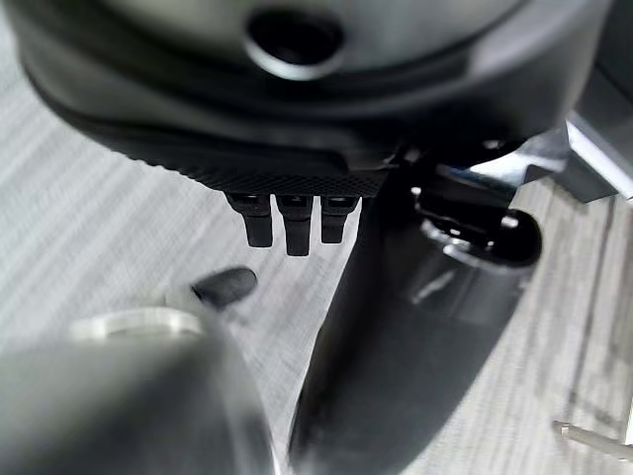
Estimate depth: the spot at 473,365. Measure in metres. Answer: 0.074
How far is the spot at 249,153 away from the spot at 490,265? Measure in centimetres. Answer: 5.7
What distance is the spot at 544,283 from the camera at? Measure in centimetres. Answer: 87.8
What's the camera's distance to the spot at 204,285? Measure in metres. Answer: 0.568
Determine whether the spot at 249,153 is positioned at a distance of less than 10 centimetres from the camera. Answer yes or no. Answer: Yes
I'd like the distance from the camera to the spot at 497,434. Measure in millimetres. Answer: 732
